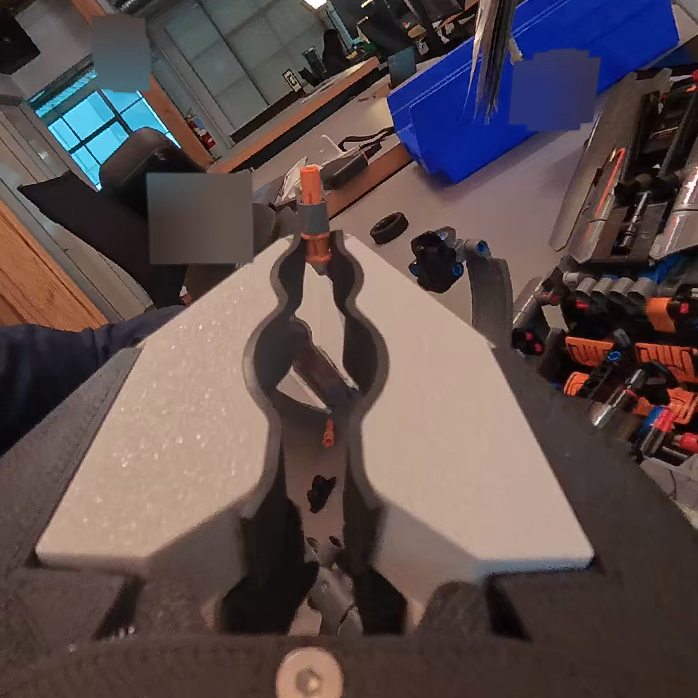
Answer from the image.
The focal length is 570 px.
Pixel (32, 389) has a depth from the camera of 45 centimetres.
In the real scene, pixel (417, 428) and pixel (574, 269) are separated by 22 centimetres, point to point.
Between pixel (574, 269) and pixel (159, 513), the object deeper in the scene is pixel (574, 269).
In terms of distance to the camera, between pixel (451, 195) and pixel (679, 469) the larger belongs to pixel (451, 195).
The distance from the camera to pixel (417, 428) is 8 centimetres.
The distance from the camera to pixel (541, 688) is 5 centimetres.
